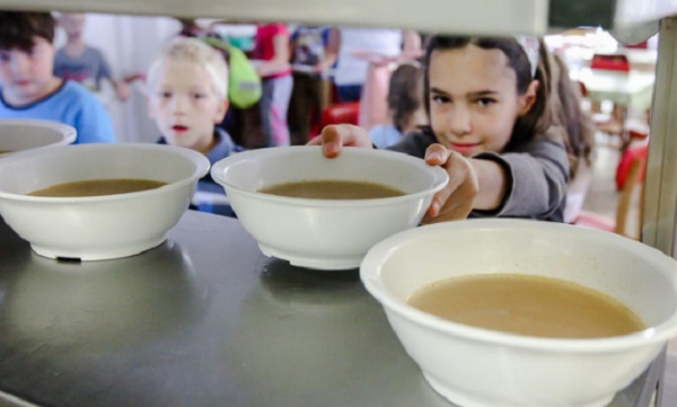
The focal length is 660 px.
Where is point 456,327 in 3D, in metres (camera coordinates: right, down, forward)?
(0.08, 0.09, 0.46)

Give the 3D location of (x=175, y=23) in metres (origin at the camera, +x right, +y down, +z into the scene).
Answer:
(-0.61, -0.67, 2.46)

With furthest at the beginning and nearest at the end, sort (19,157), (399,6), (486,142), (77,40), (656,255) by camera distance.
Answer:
(77,40)
(486,142)
(19,157)
(656,255)
(399,6)

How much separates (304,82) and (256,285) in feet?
5.61

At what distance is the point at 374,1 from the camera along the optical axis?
0.38m

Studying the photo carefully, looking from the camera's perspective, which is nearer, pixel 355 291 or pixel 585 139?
pixel 355 291

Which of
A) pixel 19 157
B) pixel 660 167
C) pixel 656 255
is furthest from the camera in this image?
pixel 19 157

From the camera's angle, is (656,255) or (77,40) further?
(77,40)

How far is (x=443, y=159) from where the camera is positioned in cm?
81

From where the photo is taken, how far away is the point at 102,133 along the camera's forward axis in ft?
7.73

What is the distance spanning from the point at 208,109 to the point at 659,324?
80.2 inches

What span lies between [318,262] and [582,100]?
1.39 m

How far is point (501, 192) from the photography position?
162 cm

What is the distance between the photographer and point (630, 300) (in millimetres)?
582

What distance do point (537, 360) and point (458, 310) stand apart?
12 centimetres

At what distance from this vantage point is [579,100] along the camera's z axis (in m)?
1.83

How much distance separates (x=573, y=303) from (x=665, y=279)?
80mm

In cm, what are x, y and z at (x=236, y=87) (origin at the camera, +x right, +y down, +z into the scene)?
(-37, -42, 240)

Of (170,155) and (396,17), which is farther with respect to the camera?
(170,155)

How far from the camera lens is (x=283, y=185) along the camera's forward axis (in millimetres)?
854

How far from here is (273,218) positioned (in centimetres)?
71

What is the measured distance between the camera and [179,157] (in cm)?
87

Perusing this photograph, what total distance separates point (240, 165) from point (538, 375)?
18.5 inches
